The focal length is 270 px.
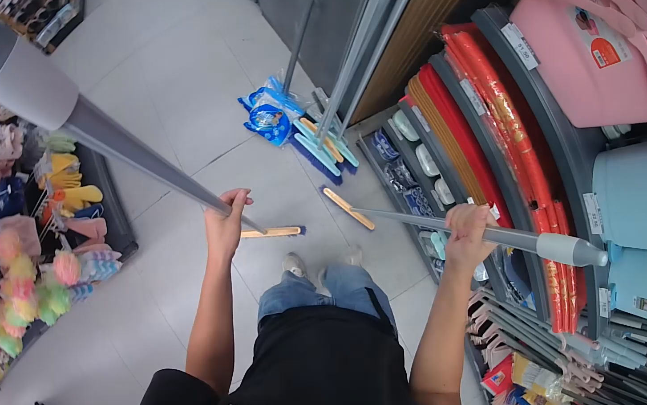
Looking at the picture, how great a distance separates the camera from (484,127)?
61.3 centimetres

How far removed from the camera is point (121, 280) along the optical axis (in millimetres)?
1358

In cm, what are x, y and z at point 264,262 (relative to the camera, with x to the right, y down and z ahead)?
(-32.4, 32.5, 143.7)

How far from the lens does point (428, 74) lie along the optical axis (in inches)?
27.50

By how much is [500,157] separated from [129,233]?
1.811 meters

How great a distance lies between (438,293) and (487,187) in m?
0.518

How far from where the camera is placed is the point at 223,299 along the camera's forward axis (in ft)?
1.364

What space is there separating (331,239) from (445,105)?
0.954m

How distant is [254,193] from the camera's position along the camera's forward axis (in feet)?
4.920

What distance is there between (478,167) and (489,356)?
128.5 cm

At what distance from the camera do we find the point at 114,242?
49.78 inches

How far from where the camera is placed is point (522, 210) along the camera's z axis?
0.606m

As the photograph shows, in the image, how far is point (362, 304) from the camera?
636mm

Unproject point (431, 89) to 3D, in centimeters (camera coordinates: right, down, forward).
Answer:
(32.4, -34.7, 73.3)

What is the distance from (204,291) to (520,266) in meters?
0.977

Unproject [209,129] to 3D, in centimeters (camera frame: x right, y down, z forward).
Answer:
(-67.4, -44.9, 149.9)

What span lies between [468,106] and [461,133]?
0.120 meters

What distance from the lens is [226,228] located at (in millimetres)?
427
